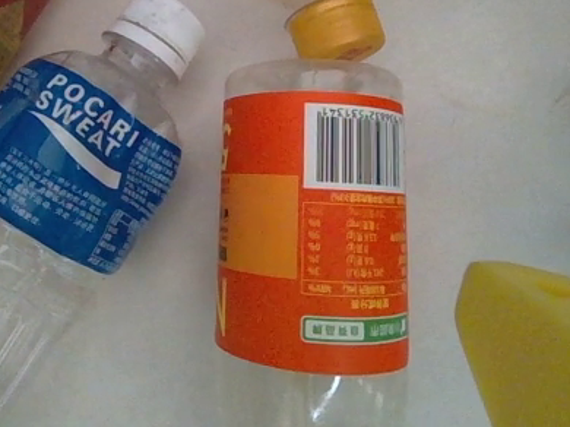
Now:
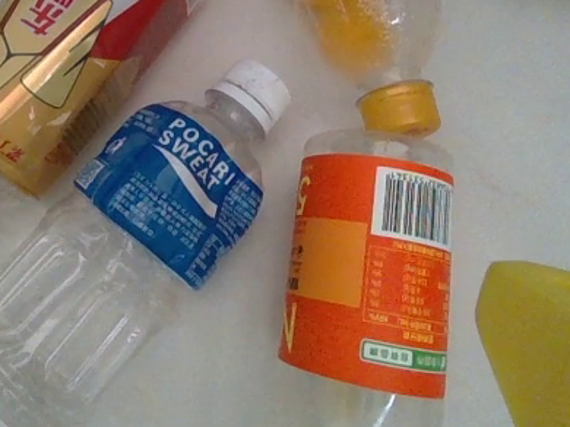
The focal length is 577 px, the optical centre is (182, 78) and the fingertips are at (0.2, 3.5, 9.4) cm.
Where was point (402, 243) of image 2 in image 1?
[342, 194]
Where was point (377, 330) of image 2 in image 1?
[319, 304]
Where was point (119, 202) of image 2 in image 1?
out of view
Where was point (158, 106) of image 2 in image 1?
[40, 60]
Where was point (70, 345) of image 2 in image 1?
out of view
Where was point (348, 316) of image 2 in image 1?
[284, 291]
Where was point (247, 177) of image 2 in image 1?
[156, 134]
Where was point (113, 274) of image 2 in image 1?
out of view
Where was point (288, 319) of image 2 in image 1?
[220, 297]
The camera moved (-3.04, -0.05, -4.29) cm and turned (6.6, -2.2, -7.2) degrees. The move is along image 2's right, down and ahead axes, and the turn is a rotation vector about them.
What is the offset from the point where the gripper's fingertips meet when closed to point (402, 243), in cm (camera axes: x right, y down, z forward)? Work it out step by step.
In image 1: (342, 194)
Lens distortion: small
Corrected for the turn = (342, 194) rotated by (-6.6, 2.2, 7.2) degrees = (351, 288)
Disparity in x = 351 − 402 = -51 px
Pixels from centre = 351 − 182 = 169 px
Depth = (focal length × move right − pixels from centre × move ahead) / disparity = (577 × (-3.04) − 169 × (-4.29)) / (-51) = (-1754.08 − (-725.01)) / (-51) = -1029.07 / (-51) = 20.2 cm
Right of the camera = (x − centre x) × depth / focal length = (402 − 182) × 20.2 / 577 = 7.7 cm
Down from the camera = (y − centre y) × depth / focal length = (243 − 78) × 20.2 / 577 = 5.8 cm
Offset = (right, down, depth) − fingertips = (7.7, 5.8, 20.2) − (0.2, 3.5, 9.4) = (7.5, 2.3, 10.8) cm
Between the fingers? no
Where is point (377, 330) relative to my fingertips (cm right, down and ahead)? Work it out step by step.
In image 1: (319, 304)
Lens distortion: small
Corrected for the turn = (319, 304) rotated by (-6.6, 2.2, 7.2) degrees = (315, 405)
Disparity in y = 405 − 330 = 75 px
Pixels from centre = 405 − 78 = 327 px
Depth = (focal length × move down − pixels from centre × move ahead) / disparity = (577 × (-0.05) − 327 × (-4.29)) / 75 = (-28.85 − (-1402.83)) / 75 = 1373.98 / 75 = 18.3 cm
Right of the camera = (x − centre x) × depth / focal length = (377 − 182) × 18.3 / 577 = 6.2 cm
Down from the camera = (y − centre y) × depth / focal length = (330 − 78) × 18.3 / 577 = 8.0 cm
Offset = (right, down, depth) − fingertips = (6.2, 8.0, 18.3) − (0.2, 3.5, 9.4) = (6.0, 4.5, 8.9) cm
Between the fingers? no
